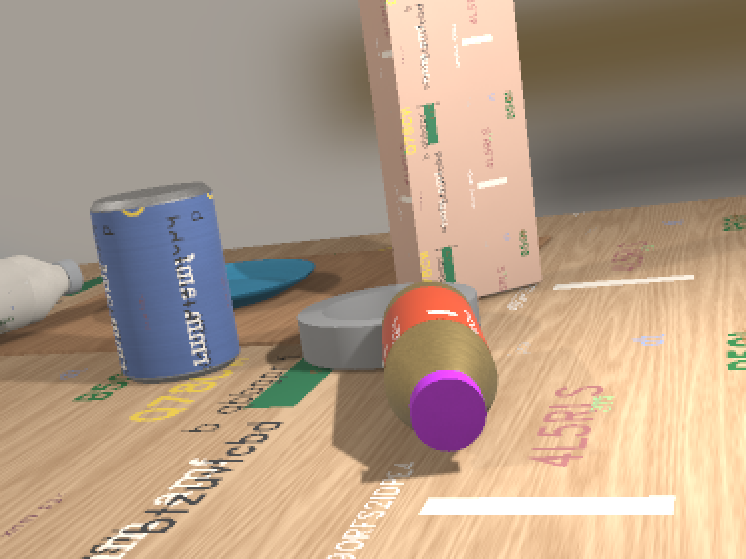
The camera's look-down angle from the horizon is 11 degrees.
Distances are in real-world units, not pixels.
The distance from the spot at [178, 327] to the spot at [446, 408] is 246 millimetres.
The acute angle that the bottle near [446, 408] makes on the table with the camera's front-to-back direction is 1 degree.
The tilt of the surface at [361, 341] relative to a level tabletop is 90 degrees.
